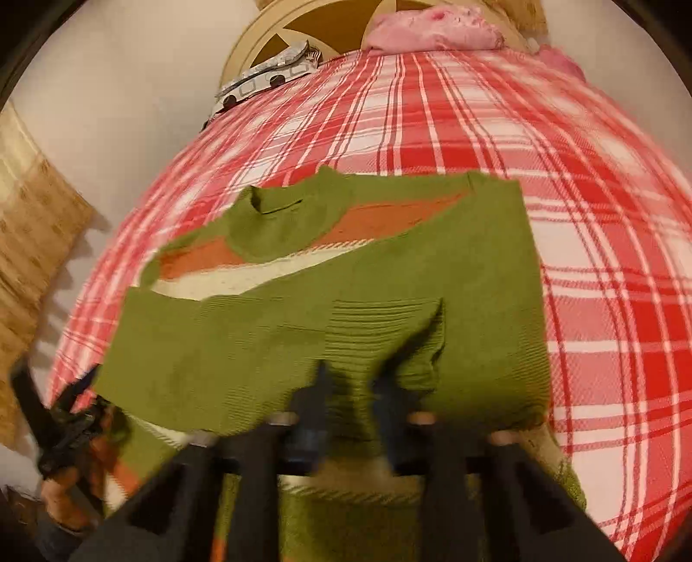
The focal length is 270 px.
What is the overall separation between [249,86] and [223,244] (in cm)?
121.3

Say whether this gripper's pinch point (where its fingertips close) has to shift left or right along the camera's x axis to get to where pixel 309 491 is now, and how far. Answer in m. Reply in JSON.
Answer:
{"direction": "left", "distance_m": 0.022}

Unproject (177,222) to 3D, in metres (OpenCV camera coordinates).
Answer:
(-0.273, -0.119, 0.346)

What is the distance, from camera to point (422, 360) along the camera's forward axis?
11.5 centimetres

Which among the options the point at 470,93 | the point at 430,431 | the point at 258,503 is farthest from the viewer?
the point at 470,93

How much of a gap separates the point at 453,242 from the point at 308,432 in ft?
0.433

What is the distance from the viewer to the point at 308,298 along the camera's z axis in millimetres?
169

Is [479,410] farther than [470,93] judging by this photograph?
No

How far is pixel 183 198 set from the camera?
15.89 inches

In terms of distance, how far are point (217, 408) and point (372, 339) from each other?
4.27 inches

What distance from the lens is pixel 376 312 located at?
13.9cm

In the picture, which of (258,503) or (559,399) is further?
(559,399)

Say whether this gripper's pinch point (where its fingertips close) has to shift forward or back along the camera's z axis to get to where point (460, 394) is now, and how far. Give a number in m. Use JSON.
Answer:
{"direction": "back", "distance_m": 0.028}

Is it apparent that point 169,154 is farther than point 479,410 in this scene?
Yes

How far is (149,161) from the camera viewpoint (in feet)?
4.230

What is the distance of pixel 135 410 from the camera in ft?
0.548

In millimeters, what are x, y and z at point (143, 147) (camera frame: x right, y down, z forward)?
(-1441, -1053, 1210)

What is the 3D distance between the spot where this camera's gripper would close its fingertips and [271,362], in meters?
0.051

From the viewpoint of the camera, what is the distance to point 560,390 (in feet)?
0.330

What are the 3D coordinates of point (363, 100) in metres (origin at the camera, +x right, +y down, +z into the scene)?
(0.024, -0.354, 0.382)

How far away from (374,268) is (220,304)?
12.5 cm

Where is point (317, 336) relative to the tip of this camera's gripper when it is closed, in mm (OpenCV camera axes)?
(-19, -14, 18)

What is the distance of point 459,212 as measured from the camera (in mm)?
164

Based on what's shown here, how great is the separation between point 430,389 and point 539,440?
0.199 ft

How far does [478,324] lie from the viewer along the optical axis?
119 mm

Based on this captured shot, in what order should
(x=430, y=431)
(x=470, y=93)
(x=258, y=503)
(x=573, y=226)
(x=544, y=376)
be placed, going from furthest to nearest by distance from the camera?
(x=470, y=93), (x=573, y=226), (x=544, y=376), (x=430, y=431), (x=258, y=503)

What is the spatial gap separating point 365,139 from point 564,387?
31.7cm
